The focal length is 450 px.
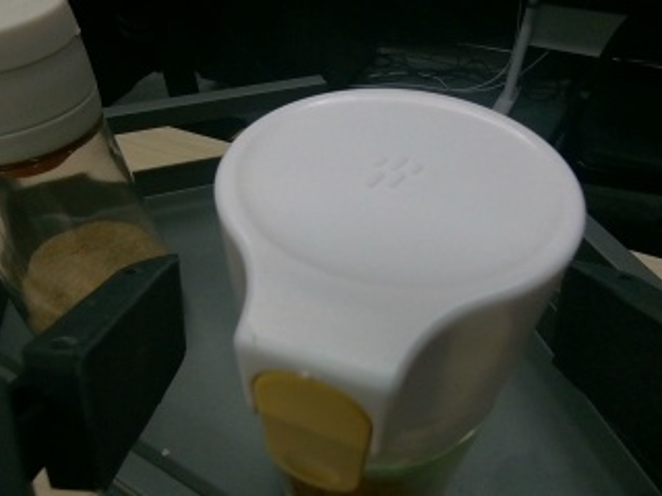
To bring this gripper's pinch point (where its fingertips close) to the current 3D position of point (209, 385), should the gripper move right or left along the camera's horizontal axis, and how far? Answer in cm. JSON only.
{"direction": "left", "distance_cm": 5.4}

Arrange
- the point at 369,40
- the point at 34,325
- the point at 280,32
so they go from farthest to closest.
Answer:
1. the point at 369,40
2. the point at 280,32
3. the point at 34,325

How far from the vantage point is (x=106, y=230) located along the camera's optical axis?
14.3 centimetres

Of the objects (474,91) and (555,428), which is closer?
(555,428)

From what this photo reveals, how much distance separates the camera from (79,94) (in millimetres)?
120

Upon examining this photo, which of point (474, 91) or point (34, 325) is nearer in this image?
point (34, 325)

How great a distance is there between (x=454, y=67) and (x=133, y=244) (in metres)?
2.700

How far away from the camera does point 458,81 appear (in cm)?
241.6

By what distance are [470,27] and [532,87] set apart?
52.6 centimetres

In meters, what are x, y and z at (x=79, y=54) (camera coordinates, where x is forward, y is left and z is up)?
(0.120, 0.068, 0.052)

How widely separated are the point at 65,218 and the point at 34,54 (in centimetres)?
4.6

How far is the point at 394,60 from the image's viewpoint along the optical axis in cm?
261.6

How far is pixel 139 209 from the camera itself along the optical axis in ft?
0.513

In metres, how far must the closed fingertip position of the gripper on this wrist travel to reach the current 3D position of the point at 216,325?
0.101

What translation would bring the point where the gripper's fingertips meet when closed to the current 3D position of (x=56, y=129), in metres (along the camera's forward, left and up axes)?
(0.004, 0.080, 0.040)

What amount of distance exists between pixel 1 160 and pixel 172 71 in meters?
1.442

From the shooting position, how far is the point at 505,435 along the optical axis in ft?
0.527

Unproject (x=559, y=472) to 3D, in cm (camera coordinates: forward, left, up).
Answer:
(15.1, -7.7, -7.6)

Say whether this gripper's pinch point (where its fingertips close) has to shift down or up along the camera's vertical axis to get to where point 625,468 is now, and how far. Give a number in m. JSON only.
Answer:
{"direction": "down", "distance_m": 0.064}

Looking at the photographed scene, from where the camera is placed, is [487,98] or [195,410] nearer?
[195,410]

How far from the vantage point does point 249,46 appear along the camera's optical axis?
1.899m

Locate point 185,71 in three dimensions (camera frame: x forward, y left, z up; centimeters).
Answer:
(139.5, 45.6, 55.4)

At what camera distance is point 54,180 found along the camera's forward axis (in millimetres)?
124

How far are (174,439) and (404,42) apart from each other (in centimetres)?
290.6

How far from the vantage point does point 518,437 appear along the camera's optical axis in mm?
160

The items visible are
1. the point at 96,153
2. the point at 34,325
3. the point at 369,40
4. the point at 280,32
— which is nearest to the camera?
the point at 96,153

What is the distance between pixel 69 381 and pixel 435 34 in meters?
2.934
